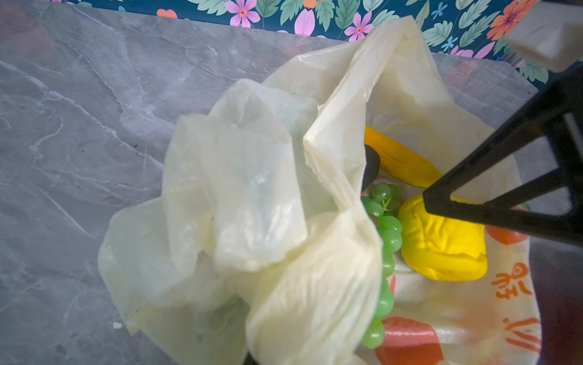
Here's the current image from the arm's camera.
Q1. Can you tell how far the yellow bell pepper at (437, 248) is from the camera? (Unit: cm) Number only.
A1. 15.9

